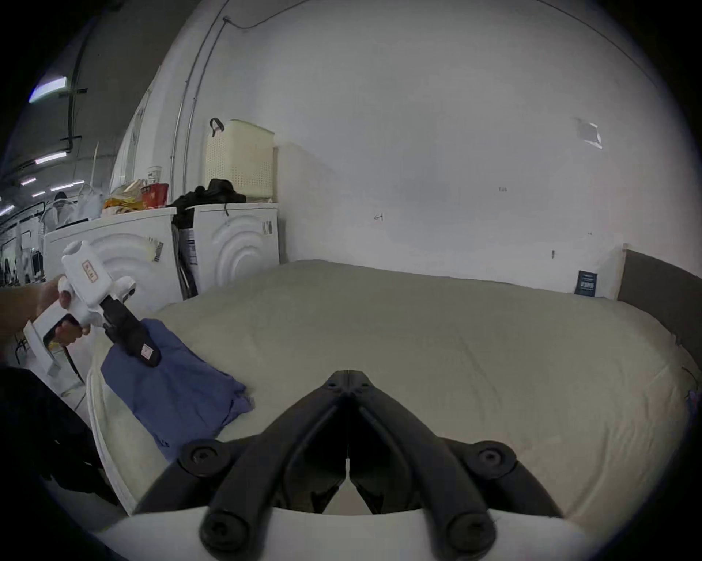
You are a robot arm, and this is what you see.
> Estimate the camera's range to the point at x=499, y=327. Answer in mm. Digits only.
433
> what depth is the point at x=334, y=245 at
Answer in mm. Digits only.
1208
> Find the distance between the point at x=242, y=122 and the camera. Answer in mm. Digits only.
816
> I wonder if the point at x=348, y=335 is further away from the camera than the point at x=286, y=112.
Nope
> what depth is the point at x=275, y=349 at
Answer in mm. Digits only.
369
> Distance between the point at x=365, y=125 and the point at x=499, y=327 please
Answer in mm. Digits only.
1143
> From this vantage point, how far off is the point at x=365, y=125? Answer in mm. Digits only.
940
